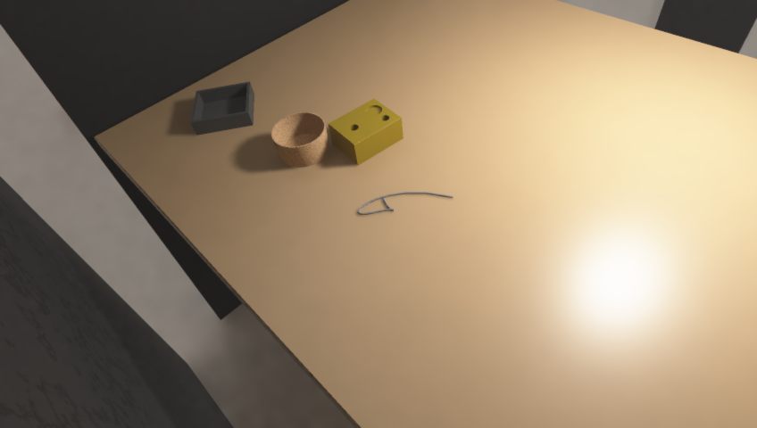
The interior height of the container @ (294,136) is 1.7 inches.
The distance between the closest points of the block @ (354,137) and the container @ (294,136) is 0.2 inches.
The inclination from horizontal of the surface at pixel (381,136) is 90°.
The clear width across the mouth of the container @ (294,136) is 3.6 inches.
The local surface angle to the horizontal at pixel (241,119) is 90°.
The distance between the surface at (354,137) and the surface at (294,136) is 5.6 inches.
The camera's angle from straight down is 41°.
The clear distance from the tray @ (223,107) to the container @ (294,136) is 3.7 inches.
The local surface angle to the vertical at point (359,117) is 90°.
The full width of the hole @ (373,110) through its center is 1.1 inches.
